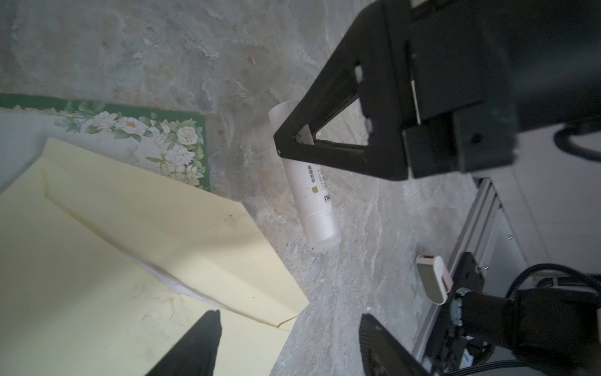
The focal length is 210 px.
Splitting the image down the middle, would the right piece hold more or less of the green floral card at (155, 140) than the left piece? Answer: less
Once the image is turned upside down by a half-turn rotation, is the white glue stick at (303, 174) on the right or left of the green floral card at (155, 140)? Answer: left
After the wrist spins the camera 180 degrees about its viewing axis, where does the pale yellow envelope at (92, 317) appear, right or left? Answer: right
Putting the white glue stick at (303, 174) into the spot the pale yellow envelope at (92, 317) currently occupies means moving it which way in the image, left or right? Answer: left
